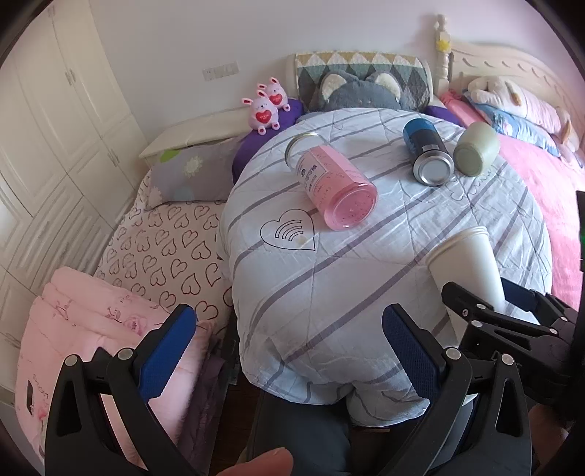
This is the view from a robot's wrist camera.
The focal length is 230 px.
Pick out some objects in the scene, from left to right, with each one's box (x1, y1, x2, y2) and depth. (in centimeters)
1. gray plush pillow: [147, 135, 245, 209]; 98.9 cm
2. white wall socket: [203, 62, 239, 81]; 110.0 cm
3. pink bunny toy: [242, 89, 280, 135]; 71.0 cm
4. pink bunny toy: [257, 77, 290, 112]; 81.7 cm
5. pink plastic jar: [284, 132, 378, 231]; 21.5 cm
6. gray plush pillow: [319, 71, 401, 111]; 81.2 cm
7. black and blue can: [403, 118, 454, 186]; 24.7 cm

